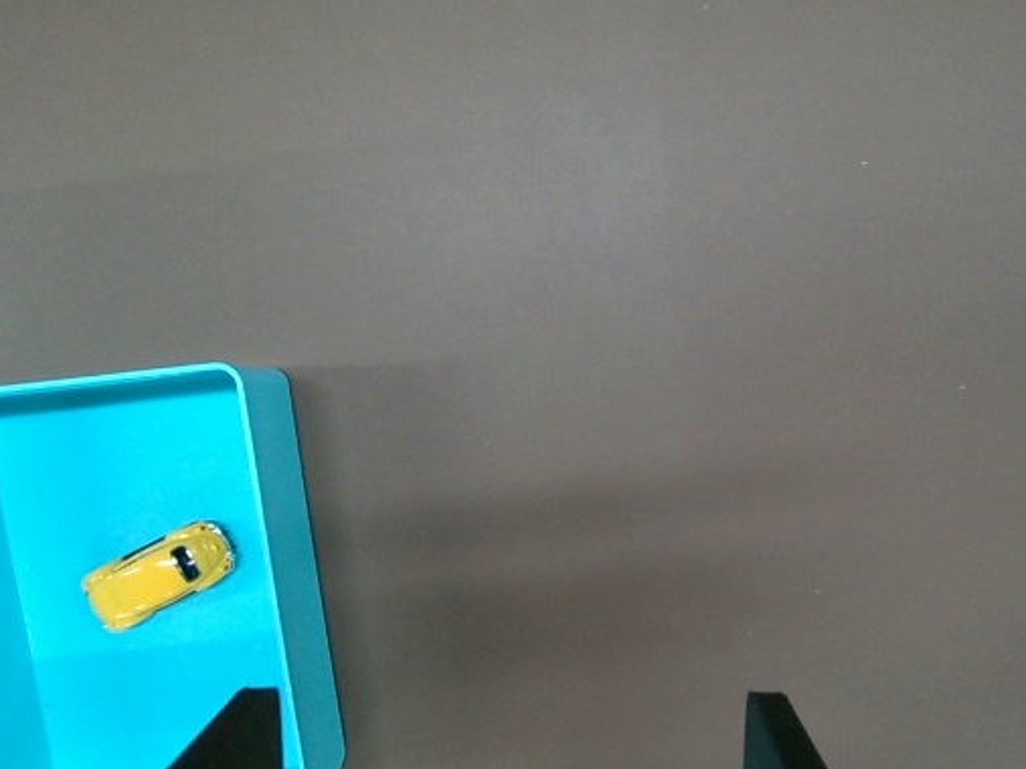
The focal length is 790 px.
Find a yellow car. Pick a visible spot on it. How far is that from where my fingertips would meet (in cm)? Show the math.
Where the fingertips would meet: pixel (517, 706), depth ≈ 16.4 cm
Yellow car: pixel (185, 561), depth ≈ 54.6 cm
Ahead = object depth − fingertip depth = 54.6 − 16.4 = 38.2 cm
Right of the fingertips ≈ -25.7 cm
Down from the fingertips ≈ 4.4 cm
Straight-line distance = √(ahead² + right² + down²) = √(38.2² + (-25.7)² + 4.4²) = 46.3 cm
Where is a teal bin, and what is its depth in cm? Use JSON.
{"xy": [45, 709], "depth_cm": 59.2}
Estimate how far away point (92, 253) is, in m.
0.545
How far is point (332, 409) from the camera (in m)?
0.561
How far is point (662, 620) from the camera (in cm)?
58.3
